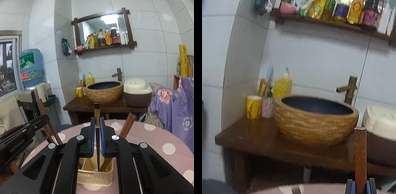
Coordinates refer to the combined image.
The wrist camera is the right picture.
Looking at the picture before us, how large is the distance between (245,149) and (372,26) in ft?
2.709

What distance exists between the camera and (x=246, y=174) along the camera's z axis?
824 mm

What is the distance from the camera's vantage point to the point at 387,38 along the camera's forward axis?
38.14 inches

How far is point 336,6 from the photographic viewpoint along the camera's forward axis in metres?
0.978

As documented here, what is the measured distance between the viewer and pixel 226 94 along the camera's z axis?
33.17 inches

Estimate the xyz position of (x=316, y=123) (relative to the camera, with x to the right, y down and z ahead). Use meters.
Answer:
(0.064, 0.096, 0.722)

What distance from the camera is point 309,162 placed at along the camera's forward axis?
2.323 ft

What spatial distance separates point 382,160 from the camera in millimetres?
663

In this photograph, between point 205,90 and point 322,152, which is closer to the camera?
point 322,152

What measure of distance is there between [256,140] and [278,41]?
1.979ft

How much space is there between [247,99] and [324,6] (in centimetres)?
62.0

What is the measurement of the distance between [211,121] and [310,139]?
0.456 meters

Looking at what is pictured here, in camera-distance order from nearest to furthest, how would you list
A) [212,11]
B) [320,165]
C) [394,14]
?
1. [320,165]
2. [212,11]
3. [394,14]

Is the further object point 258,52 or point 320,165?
point 258,52

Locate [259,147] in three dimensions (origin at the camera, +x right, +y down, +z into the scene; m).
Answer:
(-0.157, 0.184, 0.741)

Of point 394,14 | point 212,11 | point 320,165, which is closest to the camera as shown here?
point 320,165

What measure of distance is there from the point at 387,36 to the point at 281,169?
91.5 centimetres

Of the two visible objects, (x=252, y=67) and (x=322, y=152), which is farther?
(x=252, y=67)

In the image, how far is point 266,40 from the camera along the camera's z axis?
3.768 feet

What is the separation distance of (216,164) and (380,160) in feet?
2.453

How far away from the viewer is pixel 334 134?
74.8cm

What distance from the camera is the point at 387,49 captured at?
3.408ft

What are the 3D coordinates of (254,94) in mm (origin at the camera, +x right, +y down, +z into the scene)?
(-262, -21, 1155)
